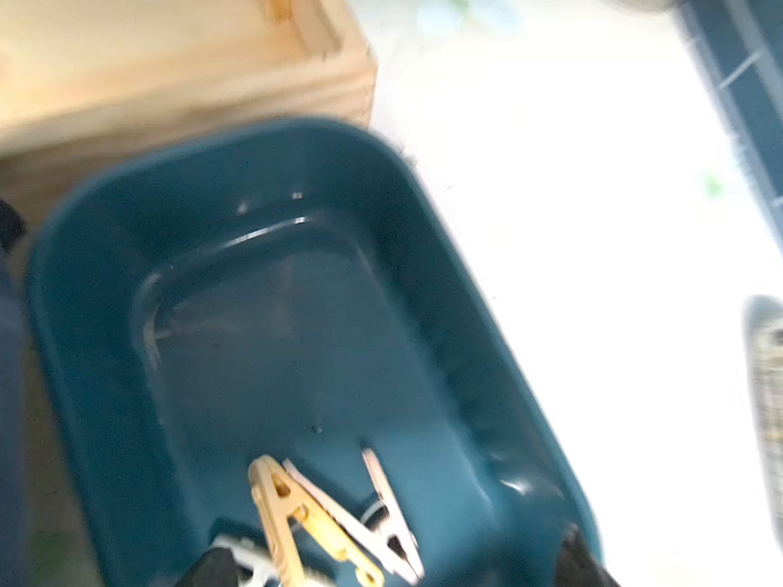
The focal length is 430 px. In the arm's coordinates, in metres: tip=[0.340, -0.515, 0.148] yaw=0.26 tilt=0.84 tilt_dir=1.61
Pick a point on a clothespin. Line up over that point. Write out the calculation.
Clothespin: pixel (281, 498)
Where the gripper would land: (336, 508)
Offset right in the image ≈ -0.026 m
Offset up in the image ≈ 0.005 m
Image right, in the arm's axes = (cos(yaw), sin(yaw)) = (cos(0.26), sin(0.26)) = (0.966, 0.257)
Image up, in the arm's axes = (-sin(yaw), cos(yaw)) = (-0.257, 0.966)
Move = offset right × image right + offset up × image up = -0.026 × (0.966, 0.257) + 0.005 × (-0.257, 0.966) = (-0.026, -0.002) m
Target = tip + move = (0.340, -0.515) + (-0.026, -0.002) = (0.314, -0.517) m
Length of the move = √((-0.026)² + (-0.002)²) = 0.026 m
Lined up before moving (within 0.02 m)? 0.026 ≥ 0.02, so no
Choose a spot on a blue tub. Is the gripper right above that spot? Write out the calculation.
Blue tub: pixel (260, 310)
Where the gripper would land: (336, 508)
Offset right in the image ≈ -0.044 m
Offset up in the image ≈ 0.092 m
Image right, in the arm's axes = (cos(yaw), sin(yaw)) = (cos(0.26), sin(0.26)) = (0.966, 0.257)
Image up, in the arm's axes = (-sin(yaw), cos(yaw)) = (-0.257, 0.966)
Move = offset right × image right + offset up × image up = -0.044 × (0.966, 0.257) + 0.092 × (-0.257, 0.966) = (-0.066, 0.078) m
Target = tip + move = (0.340, -0.515) + (-0.066, 0.078) = (0.274, -0.437) m
Length of the move = √((-0.066)² + 0.078²) = 0.102 m
Lined up (within 0.02 m)? 0.102 ≥ 0.02, so no
